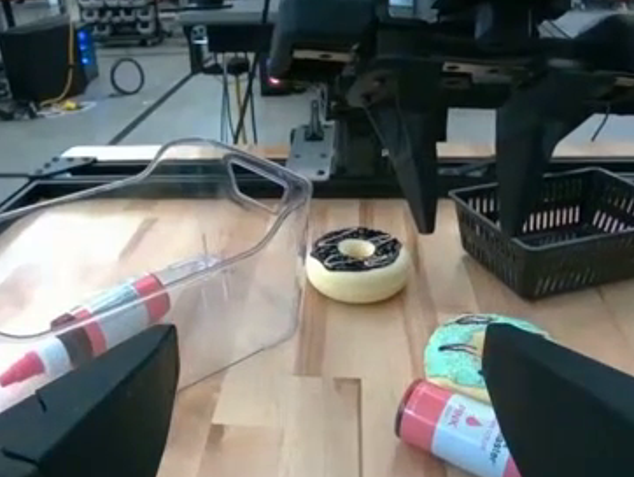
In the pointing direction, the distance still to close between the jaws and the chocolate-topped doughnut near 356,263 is 305 mm.
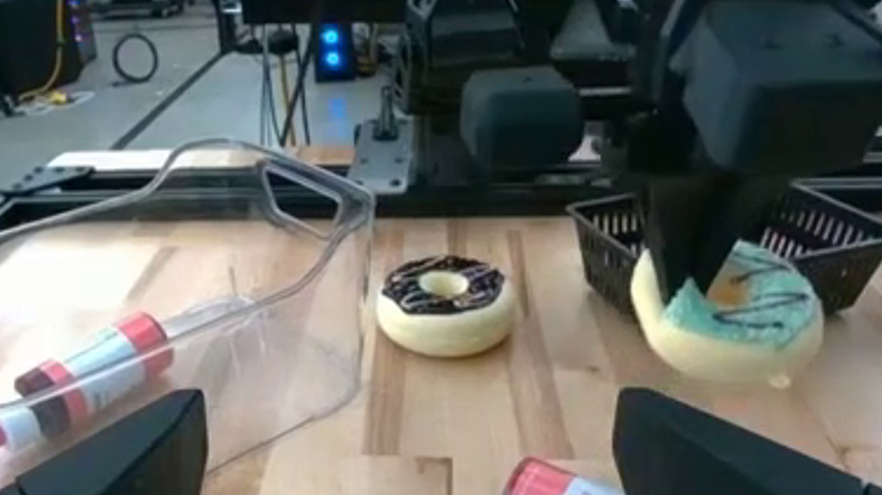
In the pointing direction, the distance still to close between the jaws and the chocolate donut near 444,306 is 303 mm.
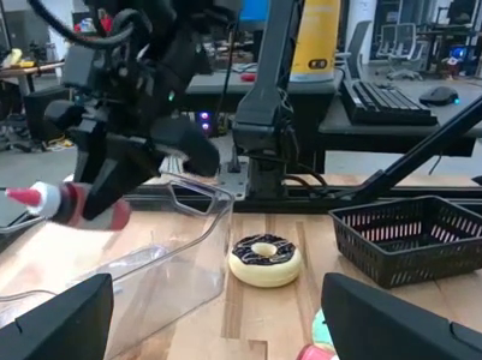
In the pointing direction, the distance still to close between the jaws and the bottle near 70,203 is 217 mm.
